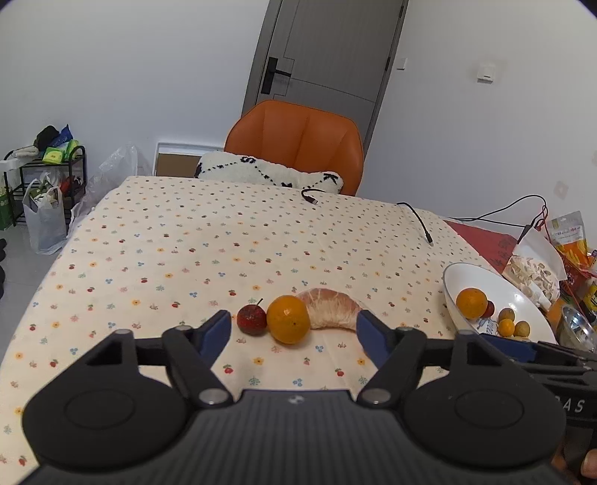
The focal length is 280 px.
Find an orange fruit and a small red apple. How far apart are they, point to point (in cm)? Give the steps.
Orange fruit: pixel (471, 300), depth ≈ 28.1 cm
Small red apple: pixel (252, 322), depth ≈ 21.6 cm
Difference in the image plane ≈ 24.6 cm
Depth difference = 28.1 - 21.6 = 6.5 cm
Total distance = √(difference in the image plane² + depth difference²) = √(24.6² + 6.5²) = 25.4 cm
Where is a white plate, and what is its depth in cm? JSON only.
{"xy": [459, 277], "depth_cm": 34.0}
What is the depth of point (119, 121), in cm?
130.4
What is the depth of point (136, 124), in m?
1.350
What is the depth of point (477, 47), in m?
0.843
